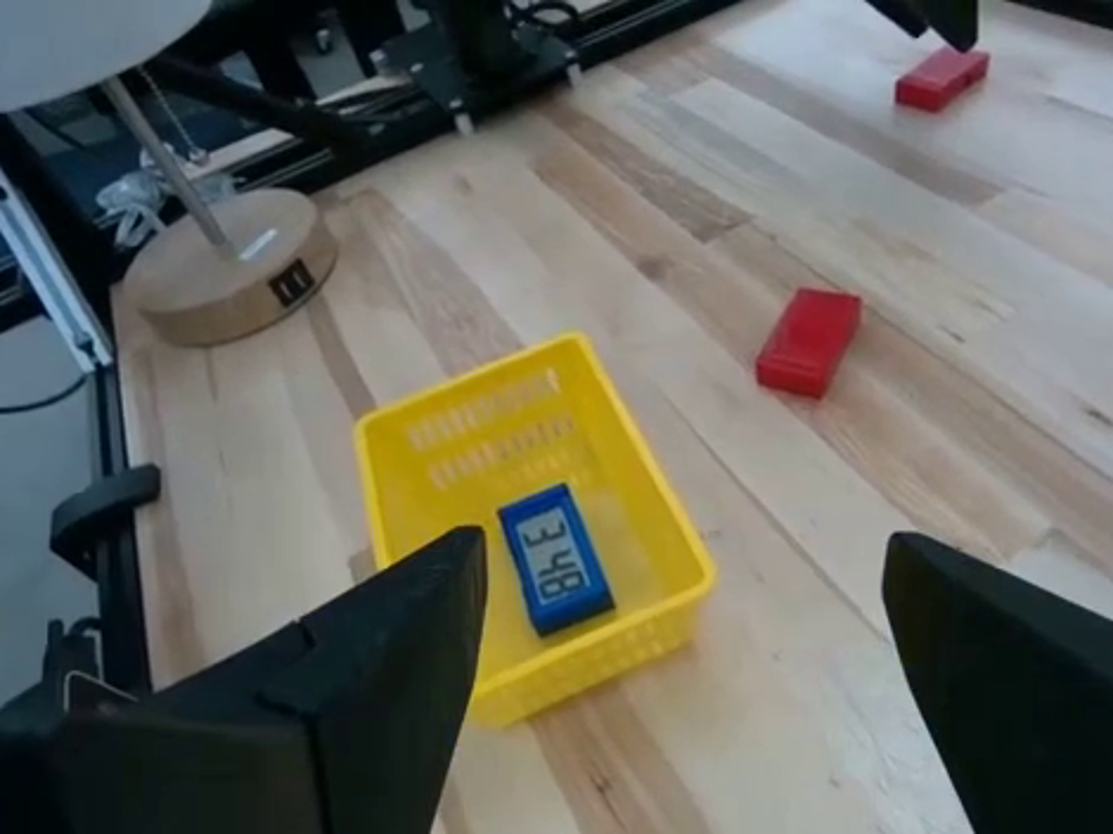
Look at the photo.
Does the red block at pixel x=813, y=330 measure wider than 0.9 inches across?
yes
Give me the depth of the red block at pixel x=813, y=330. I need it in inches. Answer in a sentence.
The camera sees the red block at pixel x=813, y=330 at a depth of 15.4 inches.
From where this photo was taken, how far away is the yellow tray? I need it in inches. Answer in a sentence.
Relative to the camera, the yellow tray sits at a depth of 14.7 inches.
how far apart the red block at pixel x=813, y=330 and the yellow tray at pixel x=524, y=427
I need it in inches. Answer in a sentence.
The red block at pixel x=813, y=330 and the yellow tray at pixel x=524, y=427 sit about 6.1 inches from each other.
